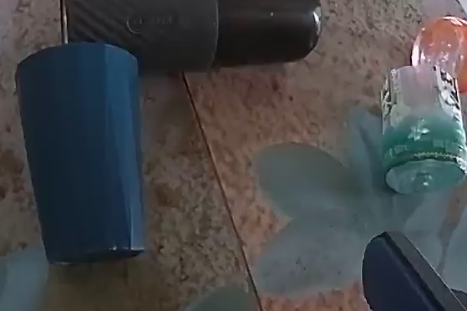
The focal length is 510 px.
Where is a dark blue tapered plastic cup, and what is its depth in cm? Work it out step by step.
Position in the image: (76, 89)
Edge pixels: (73, 43), (100, 260)
Size in pixels = √((100 − 73)² + (260 − 43)²) = 219 px
Actual size ≈ 11.8 cm
Depth = focal length × actual size / size in pixels = 510 × 11.8 / 219 = 27.5 cm
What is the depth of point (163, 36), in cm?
31.2
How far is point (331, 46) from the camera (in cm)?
41.1
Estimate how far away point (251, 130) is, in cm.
35.9
